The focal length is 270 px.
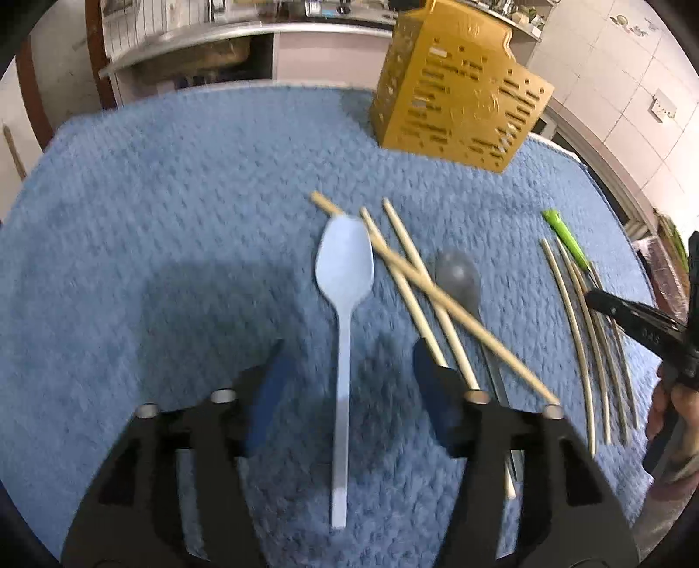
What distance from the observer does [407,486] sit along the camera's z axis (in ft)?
0.354

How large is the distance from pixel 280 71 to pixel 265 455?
3.617 ft

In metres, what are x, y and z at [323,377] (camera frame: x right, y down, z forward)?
(-0.013, 0.050, 0.129)

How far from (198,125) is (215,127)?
22 millimetres

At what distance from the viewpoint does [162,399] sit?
0.105 m

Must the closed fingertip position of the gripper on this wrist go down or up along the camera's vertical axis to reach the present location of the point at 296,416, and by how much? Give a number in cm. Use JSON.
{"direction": "down", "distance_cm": 3.2}

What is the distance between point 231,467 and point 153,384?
0.319 feet

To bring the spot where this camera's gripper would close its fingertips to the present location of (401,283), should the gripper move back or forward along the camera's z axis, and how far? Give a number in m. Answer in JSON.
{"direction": "forward", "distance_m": 0.030}

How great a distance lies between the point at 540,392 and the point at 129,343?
263 millimetres

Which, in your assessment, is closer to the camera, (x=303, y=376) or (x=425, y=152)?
(x=303, y=376)

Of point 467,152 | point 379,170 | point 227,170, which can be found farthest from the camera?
point 467,152

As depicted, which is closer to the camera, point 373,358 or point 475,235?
point 373,358

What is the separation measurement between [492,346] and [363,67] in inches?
46.73

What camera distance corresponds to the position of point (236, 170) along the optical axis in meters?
0.187

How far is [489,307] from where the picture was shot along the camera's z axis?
168mm

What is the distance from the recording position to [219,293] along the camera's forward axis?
140 mm

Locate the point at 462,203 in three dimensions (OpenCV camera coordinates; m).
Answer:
(0.099, -0.066, 0.215)

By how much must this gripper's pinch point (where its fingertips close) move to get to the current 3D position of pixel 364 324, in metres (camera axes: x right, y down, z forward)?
(0.008, -0.009, 0.017)

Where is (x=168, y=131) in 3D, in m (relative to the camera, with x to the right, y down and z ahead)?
(-0.187, -0.152, 0.203)

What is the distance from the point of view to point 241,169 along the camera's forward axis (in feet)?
0.621

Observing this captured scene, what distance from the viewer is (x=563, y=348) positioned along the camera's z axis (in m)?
0.164

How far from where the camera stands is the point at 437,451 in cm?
11.9

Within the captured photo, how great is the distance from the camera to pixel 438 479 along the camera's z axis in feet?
0.363

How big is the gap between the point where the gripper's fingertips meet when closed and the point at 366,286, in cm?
3.9

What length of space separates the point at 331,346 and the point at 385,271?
0.190ft

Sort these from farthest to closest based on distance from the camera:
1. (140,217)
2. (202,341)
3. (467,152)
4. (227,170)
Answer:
(467,152), (227,170), (140,217), (202,341)
